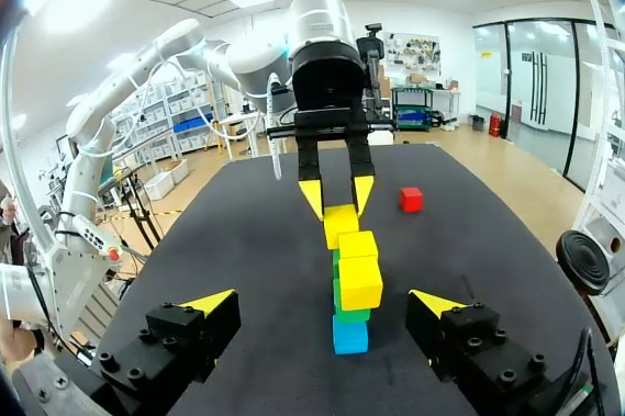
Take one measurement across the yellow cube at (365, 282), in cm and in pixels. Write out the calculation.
True span ≈ 2.9 cm
Edges: (339, 284), (381, 281)
Span in the image = sqrt((381 - 339)^2 + (284 - 281)^2) = 42 px
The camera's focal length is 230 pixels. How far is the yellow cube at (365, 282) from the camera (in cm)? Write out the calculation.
Distance = focal length * true span / span in the image = 230 * 2.9 / 42 = 15.9 cm
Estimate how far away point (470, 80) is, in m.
3.62
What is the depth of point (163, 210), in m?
2.13
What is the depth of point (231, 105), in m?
3.74
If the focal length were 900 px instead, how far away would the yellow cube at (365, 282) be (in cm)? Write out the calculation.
Distance = focal length * true span / span in the image = 900 * 2.9 / 42 = 62.1 cm
